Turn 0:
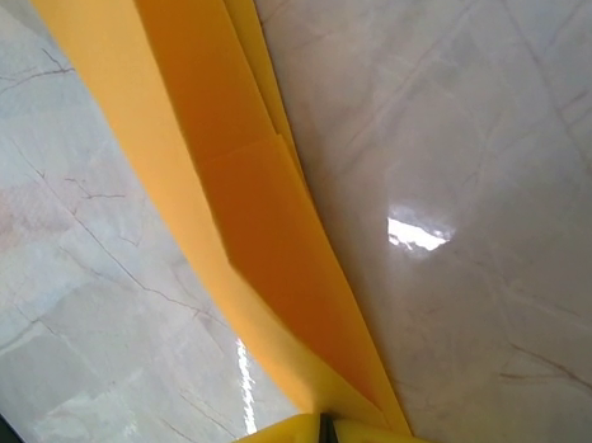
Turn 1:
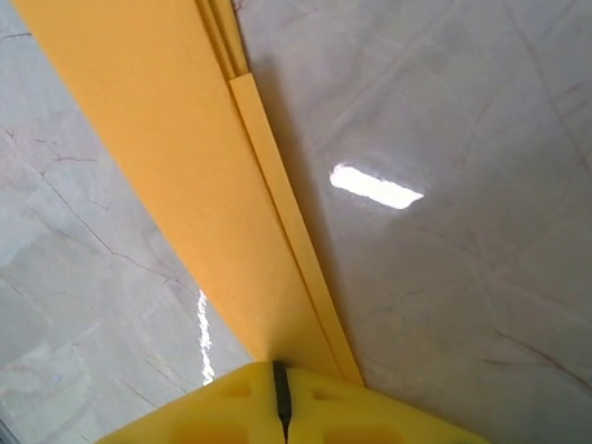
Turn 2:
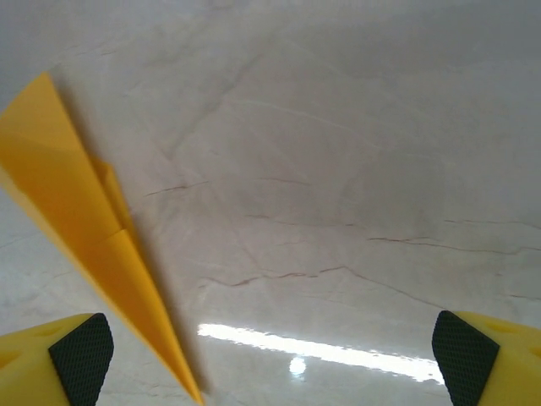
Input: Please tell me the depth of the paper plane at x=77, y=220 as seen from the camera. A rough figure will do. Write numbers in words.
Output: seven inches
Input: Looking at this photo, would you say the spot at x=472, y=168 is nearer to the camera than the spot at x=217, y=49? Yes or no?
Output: yes
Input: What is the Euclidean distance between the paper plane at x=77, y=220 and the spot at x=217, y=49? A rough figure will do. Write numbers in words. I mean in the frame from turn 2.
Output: five inches
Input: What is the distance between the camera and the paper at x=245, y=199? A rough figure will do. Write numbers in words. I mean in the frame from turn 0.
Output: three inches
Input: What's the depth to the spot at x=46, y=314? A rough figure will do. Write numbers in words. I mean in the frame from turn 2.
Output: eight inches
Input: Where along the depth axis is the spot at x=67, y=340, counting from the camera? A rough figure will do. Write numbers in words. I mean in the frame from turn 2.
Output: three inches
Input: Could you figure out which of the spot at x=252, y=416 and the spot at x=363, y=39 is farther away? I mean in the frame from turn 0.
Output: the spot at x=252, y=416
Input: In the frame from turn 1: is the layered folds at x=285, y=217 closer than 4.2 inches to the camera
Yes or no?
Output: yes
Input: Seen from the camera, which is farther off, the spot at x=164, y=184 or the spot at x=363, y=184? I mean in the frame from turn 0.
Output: the spot at x=164, y=184
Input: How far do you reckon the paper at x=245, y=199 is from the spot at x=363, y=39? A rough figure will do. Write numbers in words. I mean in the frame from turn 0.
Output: one inch
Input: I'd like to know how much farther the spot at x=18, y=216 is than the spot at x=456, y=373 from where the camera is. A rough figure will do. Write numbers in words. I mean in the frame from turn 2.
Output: five inches
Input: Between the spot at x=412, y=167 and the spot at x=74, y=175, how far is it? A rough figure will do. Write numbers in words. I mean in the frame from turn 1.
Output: three inches
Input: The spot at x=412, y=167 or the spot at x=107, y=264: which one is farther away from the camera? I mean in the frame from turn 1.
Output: the spot at x=107, y=264
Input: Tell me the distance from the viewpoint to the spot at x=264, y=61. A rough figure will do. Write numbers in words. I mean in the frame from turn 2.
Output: six inches
